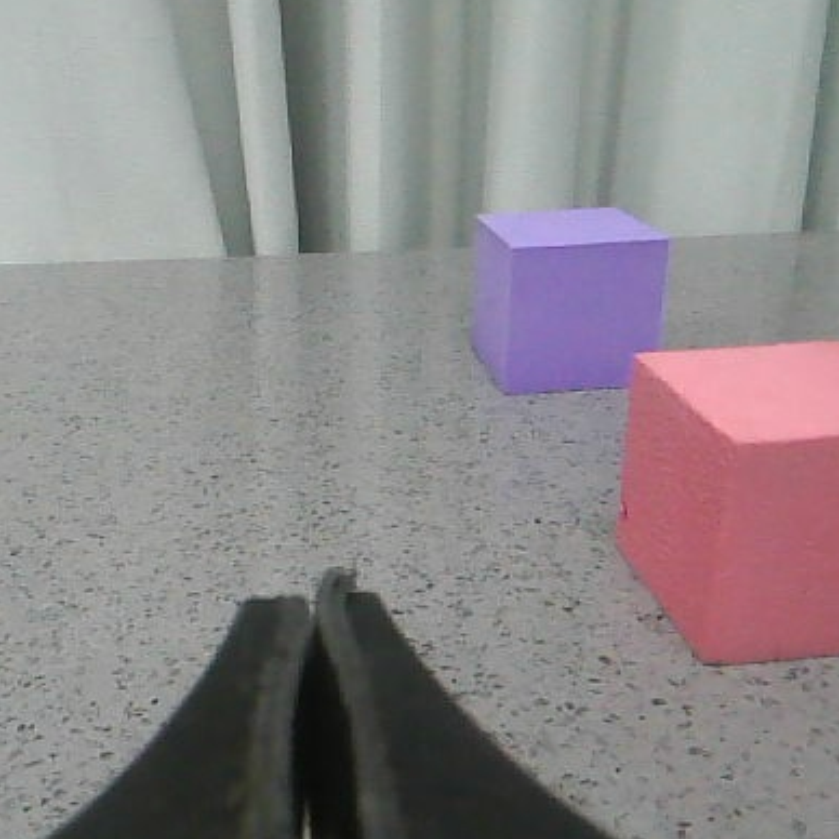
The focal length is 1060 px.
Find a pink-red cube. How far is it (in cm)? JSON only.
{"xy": [796, 478], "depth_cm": 23.7}
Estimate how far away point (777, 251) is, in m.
0.600
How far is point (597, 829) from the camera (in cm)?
7.2
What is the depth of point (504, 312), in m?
0.412
